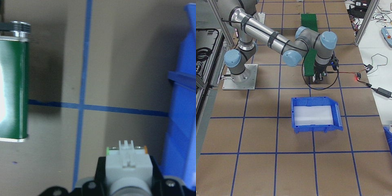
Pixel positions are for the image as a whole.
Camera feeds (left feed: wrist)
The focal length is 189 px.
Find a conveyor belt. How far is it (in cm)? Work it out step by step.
Position in the image: (2, 87)
Edges: (5, 22), (5, 141)
Apparent size = 141 - 22 = 119 px
Actual size ≈ 17.9 cm
Distance = focal length × actual size / apparent size = 189 × 17.9 / 119 = 28.4 cm
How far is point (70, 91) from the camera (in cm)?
35.6
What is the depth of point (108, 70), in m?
0.349
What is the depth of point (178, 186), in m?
0.108
